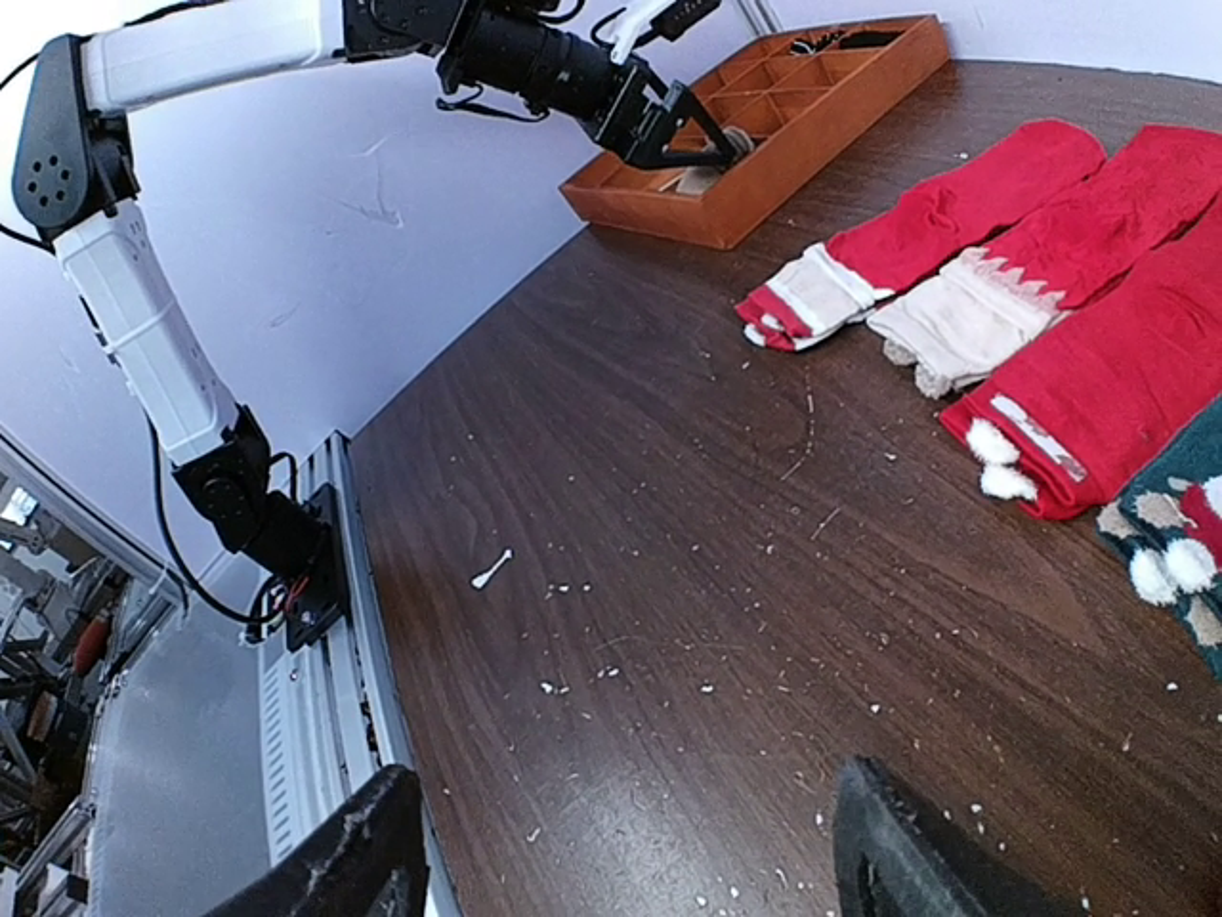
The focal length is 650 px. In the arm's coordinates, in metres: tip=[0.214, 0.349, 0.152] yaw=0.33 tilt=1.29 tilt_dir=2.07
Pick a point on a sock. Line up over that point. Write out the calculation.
Sock: pixel (1007, 287)
Spot straight below the gripper: (854, 885)
Offset right in the image ≈ 0.152 m
Offset up in the image ≈ 0.230 m
Image right, in the arm's axes = (cos(yaw), sin(yaw)) = (cos(0.33), sin(0.33)) = (0.946, 0.324)
Image up, in the arm's axes = (-sin(yaw), cos(yaw)) = (-0.324, 0.946)
Move = offset right × image right + offset up × image up = 0.152 × (0.946, 0.324) + 0.230 × (-0.324, 0.946) = (0.069, 0.267) m
Target = tip + move = (0.214, 0.349) + (0.069, 0.267) = (0.283, 0.616) m
Distance to move = √(0.069² + 0.267²) = 0.276 m
Already lined up (within 0.02 m)? 0.276 ≥ 0.02, so no
